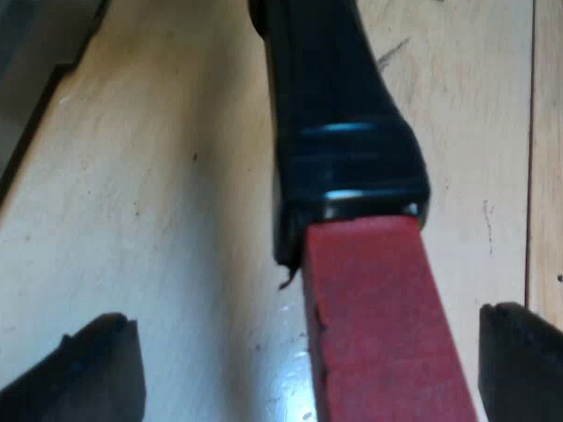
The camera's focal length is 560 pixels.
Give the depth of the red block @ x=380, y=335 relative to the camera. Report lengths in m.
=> 0.080 metres
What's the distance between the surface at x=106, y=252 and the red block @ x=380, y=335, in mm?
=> 211 millimetres
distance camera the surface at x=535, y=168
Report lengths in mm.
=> 304 millimetres
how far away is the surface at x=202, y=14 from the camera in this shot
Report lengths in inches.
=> 13.5 inches
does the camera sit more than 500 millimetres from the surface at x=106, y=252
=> nope
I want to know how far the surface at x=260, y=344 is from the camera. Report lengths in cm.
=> 25.1 centimetres
